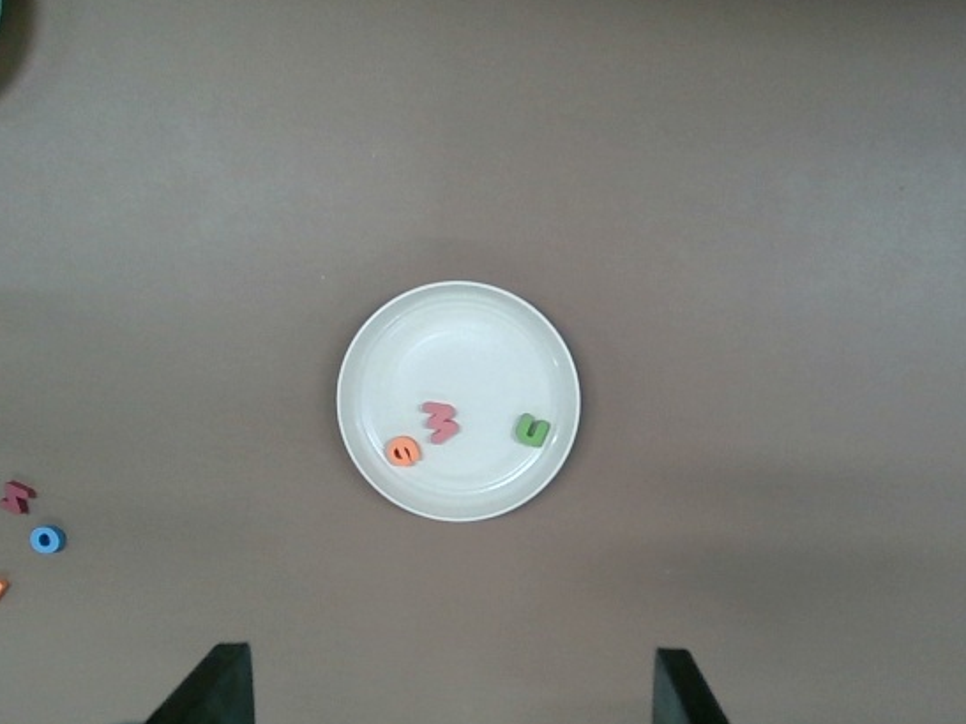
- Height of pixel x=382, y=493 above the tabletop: 21mm.
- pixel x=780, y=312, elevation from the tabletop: 0mm.
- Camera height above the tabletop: 577mm.
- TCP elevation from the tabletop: 425mm.
